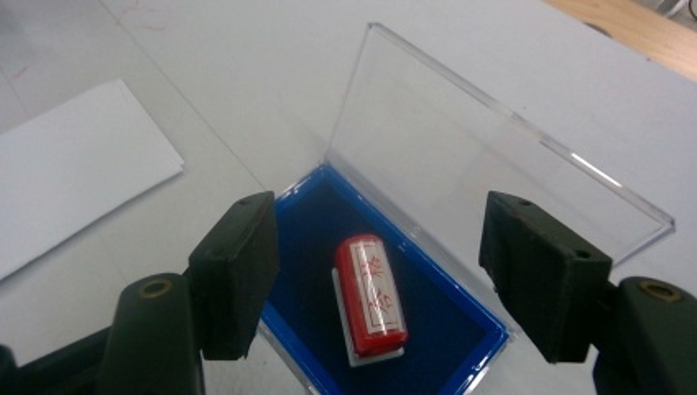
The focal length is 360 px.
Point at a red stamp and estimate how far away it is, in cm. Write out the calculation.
Position in the image: (372, 293)
Edges: (353, 237), (381, 359)
Apparent size = √((381 − 353)² + (359 − 237)²) = 125 px
Actual size ≈ 5.4 cm
Distance from the camera = focal length × actual size ÷ apparent size = 360 × 5.4 ÷ 125 = 15.6 cm
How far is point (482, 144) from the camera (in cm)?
23.9
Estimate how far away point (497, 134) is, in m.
0.243
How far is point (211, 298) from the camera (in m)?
0.070
